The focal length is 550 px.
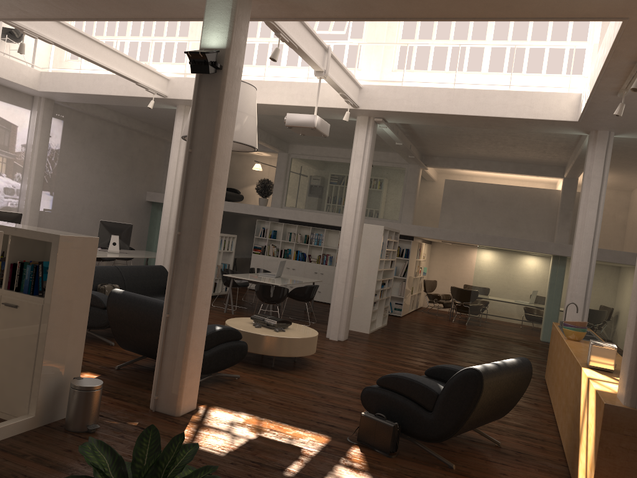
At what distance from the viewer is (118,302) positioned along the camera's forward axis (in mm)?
7470

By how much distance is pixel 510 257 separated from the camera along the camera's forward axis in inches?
655

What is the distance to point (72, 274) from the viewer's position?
560cm

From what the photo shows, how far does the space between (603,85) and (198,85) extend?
5.82 meters

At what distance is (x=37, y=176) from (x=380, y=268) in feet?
32.6

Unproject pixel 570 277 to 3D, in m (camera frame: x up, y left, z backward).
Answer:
(-0.75, -4.92, -10.75)

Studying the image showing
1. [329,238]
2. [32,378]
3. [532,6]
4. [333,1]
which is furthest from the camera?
[329,238]

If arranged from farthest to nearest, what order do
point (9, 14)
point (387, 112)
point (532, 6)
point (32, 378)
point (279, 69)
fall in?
point (279, 69), point (387, 112), point (9, 14), point (532, 6), point (32, 378)

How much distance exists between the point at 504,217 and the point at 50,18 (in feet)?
45.8

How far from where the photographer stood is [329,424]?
6.70 m

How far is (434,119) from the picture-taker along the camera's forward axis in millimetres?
11609

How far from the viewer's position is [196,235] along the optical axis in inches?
246

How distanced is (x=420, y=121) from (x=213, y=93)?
264 inches

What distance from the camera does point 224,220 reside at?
25.0 meters

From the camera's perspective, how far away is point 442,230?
55.6ft

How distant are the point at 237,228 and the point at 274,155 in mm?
3716

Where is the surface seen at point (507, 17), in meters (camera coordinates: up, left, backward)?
(2.51, -2.15, -6.27)

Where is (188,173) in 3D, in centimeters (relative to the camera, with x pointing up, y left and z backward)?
(75, 148, -630)

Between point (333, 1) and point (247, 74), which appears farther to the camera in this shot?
point (247, 74)

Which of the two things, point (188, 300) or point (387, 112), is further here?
point (387, 112)

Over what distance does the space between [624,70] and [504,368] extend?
4.37 meters

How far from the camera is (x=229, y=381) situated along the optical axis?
26.0 feet
